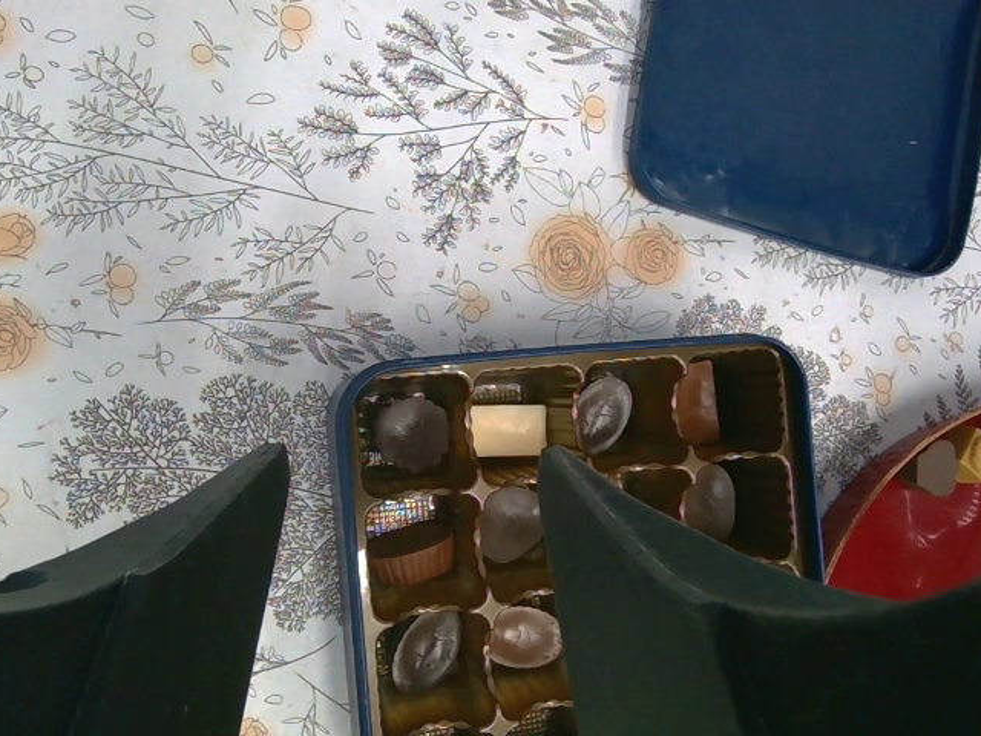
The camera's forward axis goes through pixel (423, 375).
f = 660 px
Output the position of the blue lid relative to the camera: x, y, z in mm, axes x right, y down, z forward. (196, -136, 326)
